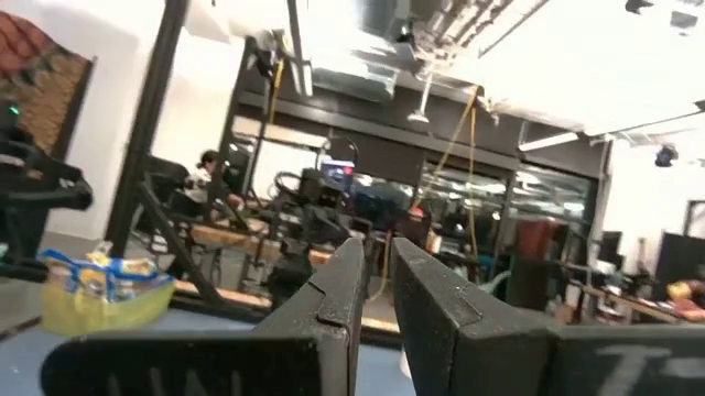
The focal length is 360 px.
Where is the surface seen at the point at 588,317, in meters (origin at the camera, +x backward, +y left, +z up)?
(-3.367, -2.267, -1.158)

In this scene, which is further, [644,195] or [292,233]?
[644,195]

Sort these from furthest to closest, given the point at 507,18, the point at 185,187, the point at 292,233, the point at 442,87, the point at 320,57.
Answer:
the point at 442,87, the point at 320,57, the point at 507,18, the point at 185,187, the point at 292,233

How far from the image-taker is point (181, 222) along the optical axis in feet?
5.799

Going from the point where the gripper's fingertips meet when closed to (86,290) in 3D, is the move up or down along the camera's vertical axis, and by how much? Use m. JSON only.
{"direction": "down", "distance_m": 0.121}

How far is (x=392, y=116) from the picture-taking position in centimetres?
437.2

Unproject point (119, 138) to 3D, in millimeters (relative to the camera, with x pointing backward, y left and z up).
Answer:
(-2814, 1823, 455)

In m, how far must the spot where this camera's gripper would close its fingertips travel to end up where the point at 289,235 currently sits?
0.538

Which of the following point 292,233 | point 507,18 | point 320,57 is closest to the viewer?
point 292,233

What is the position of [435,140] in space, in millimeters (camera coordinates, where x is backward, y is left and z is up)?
(-4519, -1080, 698)

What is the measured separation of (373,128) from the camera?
432.4cm

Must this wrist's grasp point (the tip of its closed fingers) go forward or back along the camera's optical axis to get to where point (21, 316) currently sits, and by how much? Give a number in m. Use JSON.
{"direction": "forward", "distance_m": 0.428}

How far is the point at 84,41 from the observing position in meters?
2.582

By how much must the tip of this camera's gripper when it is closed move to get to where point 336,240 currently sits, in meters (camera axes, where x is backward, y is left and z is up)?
(-0.493, 0.033, -0.057)

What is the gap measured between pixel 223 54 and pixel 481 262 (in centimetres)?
387.0

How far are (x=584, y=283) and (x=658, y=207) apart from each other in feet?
5.067

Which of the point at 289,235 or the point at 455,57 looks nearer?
the point at 289,235

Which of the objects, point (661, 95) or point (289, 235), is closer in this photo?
point (289, 235)

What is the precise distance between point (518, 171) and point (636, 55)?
1.878 metres

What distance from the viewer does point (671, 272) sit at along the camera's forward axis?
3269mm

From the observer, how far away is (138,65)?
2.801m

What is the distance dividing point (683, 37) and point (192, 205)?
3.844 metres

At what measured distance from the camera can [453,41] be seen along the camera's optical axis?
3.400m

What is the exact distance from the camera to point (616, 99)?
3840 mm

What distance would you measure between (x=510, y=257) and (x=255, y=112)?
3728mm

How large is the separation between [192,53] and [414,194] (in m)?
2.865

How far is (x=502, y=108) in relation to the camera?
14.565ft
